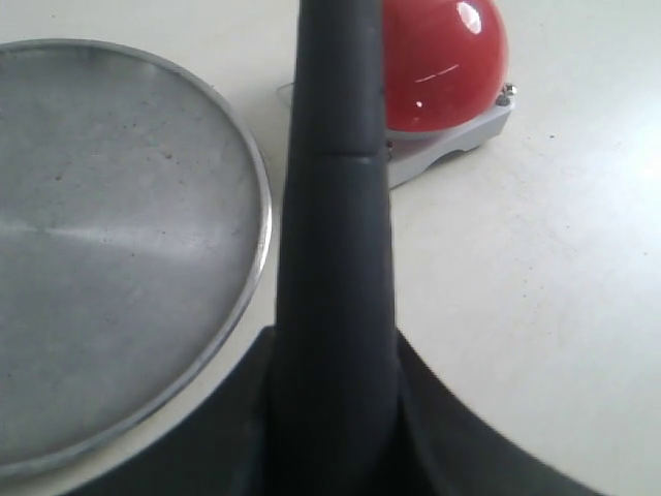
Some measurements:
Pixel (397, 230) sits 25 cm from the camera.
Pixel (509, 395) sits 21 cm from the camera.
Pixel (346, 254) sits 8 cm from the camera.
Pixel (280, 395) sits 8 cm from the camera.
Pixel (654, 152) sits 28 cm from the camera.
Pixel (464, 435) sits 7 cm from the camera.
